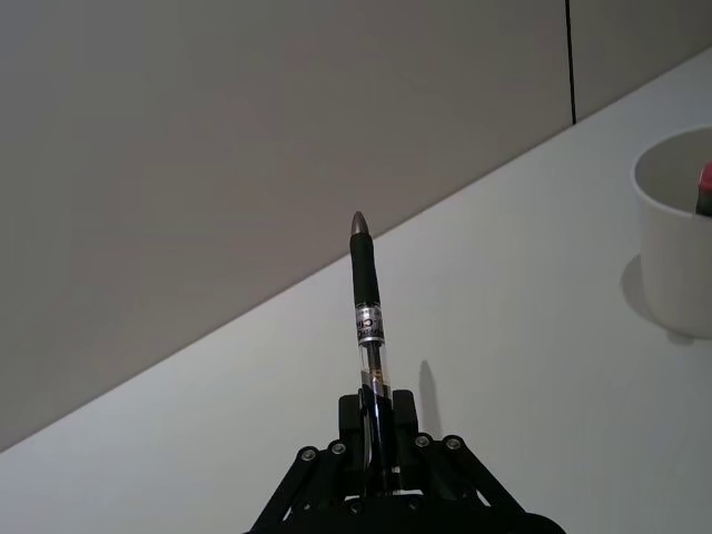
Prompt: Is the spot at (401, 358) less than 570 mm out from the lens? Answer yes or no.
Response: Yes.

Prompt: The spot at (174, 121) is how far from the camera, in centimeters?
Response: I'd say 36.4 cm.

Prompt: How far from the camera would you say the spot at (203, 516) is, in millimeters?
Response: About 310 mm from the camera.

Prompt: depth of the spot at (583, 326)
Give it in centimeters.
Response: Roughly 32.2 cm.

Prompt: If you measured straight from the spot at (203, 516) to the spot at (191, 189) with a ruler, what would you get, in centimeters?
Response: Straight line: 26.5 cm.

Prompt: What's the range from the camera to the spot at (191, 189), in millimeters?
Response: 398 mm, roughly.

